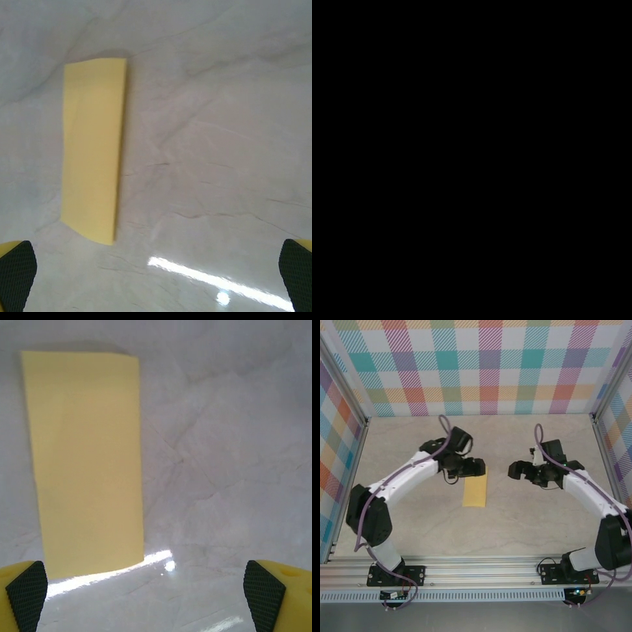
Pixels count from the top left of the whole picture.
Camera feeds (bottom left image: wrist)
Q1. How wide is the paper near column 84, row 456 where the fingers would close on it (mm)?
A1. 97

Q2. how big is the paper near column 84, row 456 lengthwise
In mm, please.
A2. 201

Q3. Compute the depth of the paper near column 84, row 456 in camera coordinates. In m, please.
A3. 0.228

